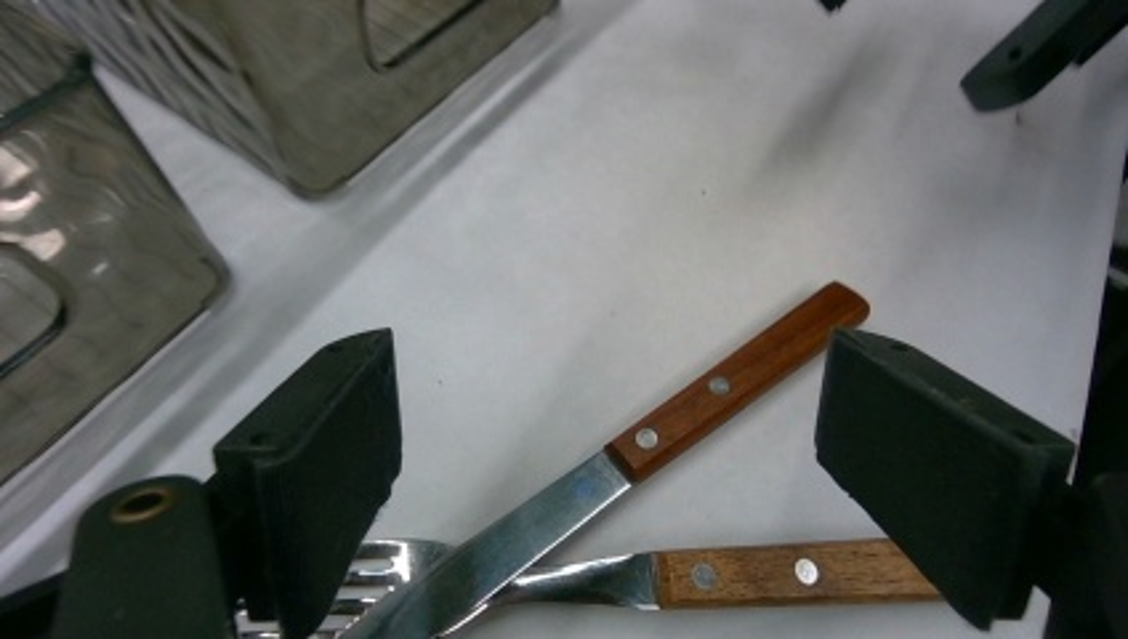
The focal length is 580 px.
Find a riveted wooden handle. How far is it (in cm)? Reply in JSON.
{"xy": [738, 379], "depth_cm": 16.5}
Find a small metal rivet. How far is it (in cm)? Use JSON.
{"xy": [804, 565], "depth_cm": 14.3}
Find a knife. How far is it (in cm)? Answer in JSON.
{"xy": [429, 605], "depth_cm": 13.4}
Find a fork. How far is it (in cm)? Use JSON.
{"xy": [860, 571], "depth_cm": 14.4}
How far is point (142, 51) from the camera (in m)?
0.177
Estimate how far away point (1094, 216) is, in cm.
22.8
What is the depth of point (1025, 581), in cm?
6.6
